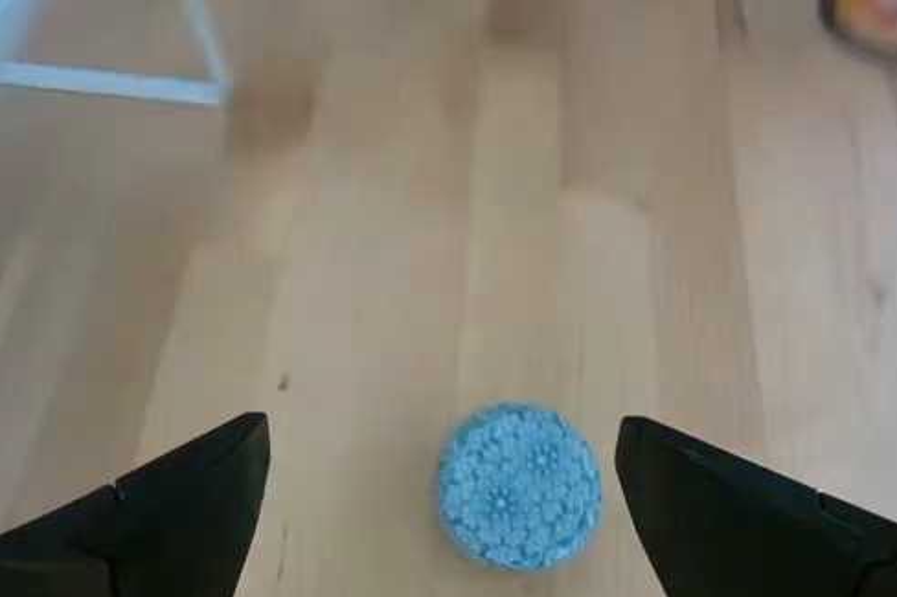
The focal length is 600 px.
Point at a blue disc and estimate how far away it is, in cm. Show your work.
Location: (517, 471)
Edges: (519, 405), (519, 570)
Span in the image = 570 − 405 = 165 px
Actual span ≈ 6.2 cm
Depth = focal length × actual span ÷ span in the image = 600 × 6.2 ÷ 165 = 22.5 cm
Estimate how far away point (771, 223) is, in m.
0.312
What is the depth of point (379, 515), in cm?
25.8
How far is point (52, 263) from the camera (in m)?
0.304
